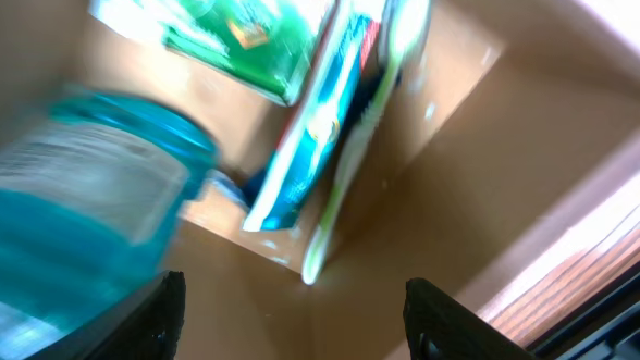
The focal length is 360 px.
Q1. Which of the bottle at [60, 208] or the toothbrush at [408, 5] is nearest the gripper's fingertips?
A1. the bottle

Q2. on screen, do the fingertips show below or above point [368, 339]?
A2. above

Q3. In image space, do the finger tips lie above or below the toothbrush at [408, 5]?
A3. below

